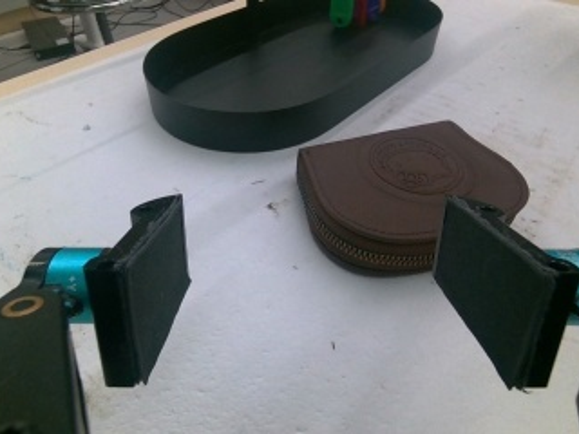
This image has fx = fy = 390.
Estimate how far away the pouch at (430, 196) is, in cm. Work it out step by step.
Real size: about 11.0 cm
Opposite edges: (308, 220), (523, 178)
Size in pixels = sqrt((523 - 308)^2 + (220 - 178)^2) = 219 px
Distance from the camera = focal length * real size / size in pixels = 390 * 11.0 / 219 = 19.6 cm
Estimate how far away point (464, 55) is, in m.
0.359
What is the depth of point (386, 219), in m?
0.173
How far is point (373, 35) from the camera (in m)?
0.386
